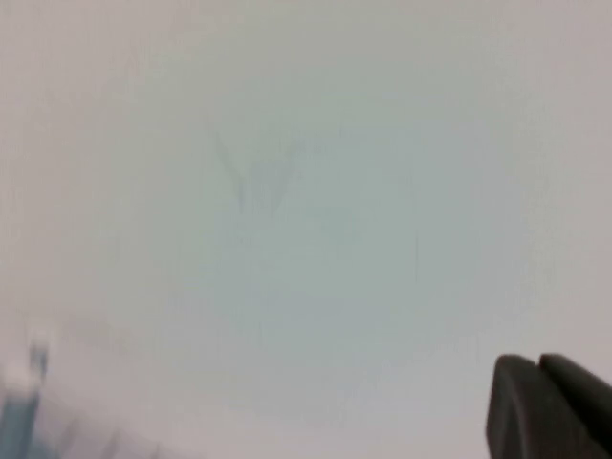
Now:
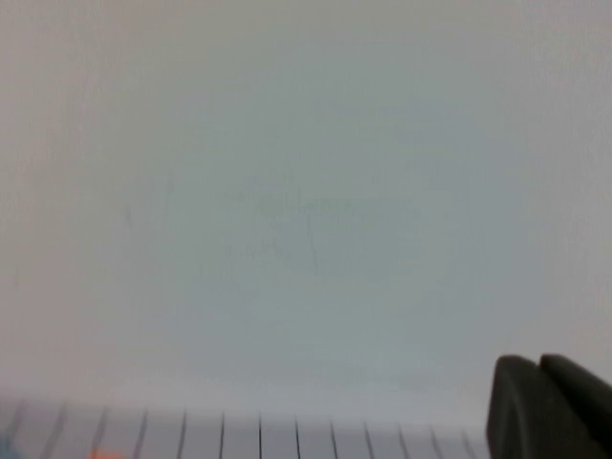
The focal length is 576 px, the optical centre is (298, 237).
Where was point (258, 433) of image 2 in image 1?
out of view
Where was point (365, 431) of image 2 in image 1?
out of view
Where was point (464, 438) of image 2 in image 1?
out of view
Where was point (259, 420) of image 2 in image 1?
out of view
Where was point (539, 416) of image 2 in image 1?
on the gripper
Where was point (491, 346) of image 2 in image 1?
hidden
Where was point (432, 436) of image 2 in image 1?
out of view
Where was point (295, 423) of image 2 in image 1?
out of view
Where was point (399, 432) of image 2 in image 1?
out of view
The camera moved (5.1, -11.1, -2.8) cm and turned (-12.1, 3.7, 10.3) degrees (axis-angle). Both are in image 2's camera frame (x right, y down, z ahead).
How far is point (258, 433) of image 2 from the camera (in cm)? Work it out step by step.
Same point in image 1: out of view, so can't triangulate
Depth ≈ 74.4 cm
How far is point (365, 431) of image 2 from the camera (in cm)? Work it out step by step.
Same point in image 1: out of view, so can't triangulate
Depth ≈ 79.0 cm
